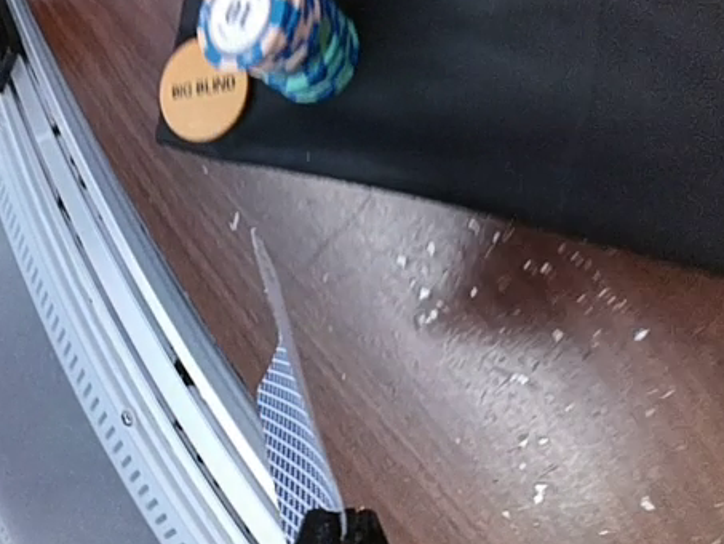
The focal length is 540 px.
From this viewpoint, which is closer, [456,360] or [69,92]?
[456,360]

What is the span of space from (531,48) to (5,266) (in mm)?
416

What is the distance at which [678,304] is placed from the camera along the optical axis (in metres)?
0.155

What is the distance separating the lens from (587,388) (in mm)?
174

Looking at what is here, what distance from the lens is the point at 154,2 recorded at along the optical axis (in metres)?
0.263

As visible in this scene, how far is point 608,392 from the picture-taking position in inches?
6.70

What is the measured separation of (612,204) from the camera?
6.27 inches

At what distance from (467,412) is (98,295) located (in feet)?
0.779

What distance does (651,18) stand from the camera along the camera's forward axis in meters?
0.145

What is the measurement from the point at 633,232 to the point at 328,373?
5.28 inches

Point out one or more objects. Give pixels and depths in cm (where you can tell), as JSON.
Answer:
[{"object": "metal rail", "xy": [103, 340], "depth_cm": 30.6}, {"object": "single card", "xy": [286, 412]}]

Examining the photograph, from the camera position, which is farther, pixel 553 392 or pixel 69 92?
pixel 69 92

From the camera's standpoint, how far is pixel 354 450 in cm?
22.5

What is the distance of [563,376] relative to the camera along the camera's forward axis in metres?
0.177

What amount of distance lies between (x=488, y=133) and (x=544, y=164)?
0.022 meters

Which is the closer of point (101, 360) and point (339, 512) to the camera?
point (339, 512)

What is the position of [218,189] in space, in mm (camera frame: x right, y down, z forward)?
(-68, -39, 248)

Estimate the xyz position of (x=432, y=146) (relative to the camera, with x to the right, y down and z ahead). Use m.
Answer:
(0.025, -0.044, 0.189)
